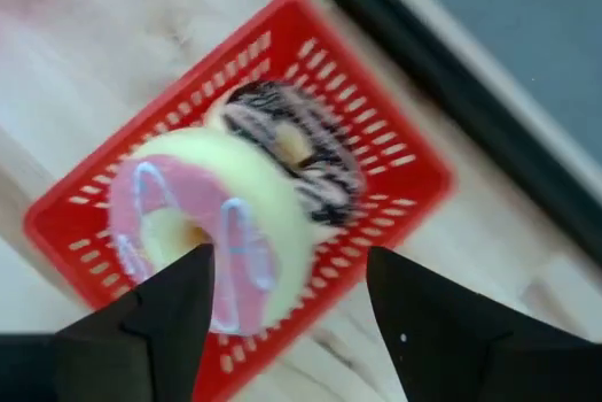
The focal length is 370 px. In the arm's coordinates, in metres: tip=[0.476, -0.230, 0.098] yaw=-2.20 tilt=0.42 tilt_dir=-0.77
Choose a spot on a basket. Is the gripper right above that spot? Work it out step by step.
Basket: at (372, 139)
Spot straight below the gripper: (285, 255)
Error right in the image: about 0.047 m
Error up in the image: about 0.050 m
Image right, in the arm's axes = (cos(yaw), sin(yaw)) = (cos(-2.20), sin(-2.20)) = (-0.589, -0.808)
Image up, in the arm's axes = (-sin(yaw), cos(yaw)) = (0.808, -0.589)
Move = error right * image right + error up * image up = 0.047 * (-0.589, -0.808) + 0.050 * (0.808, -0.589) = (0.013, -0.067) m
Goal = tip + move = (0.476, -0.230) + (0.013, -0.067) = (0.489, -0.297) m
Distance to move = sqrt(0.013^2 + (-0.067)^2) = 0.068 m
Lined up (within 0.02 m)? 0.068 >= 0.02, so no
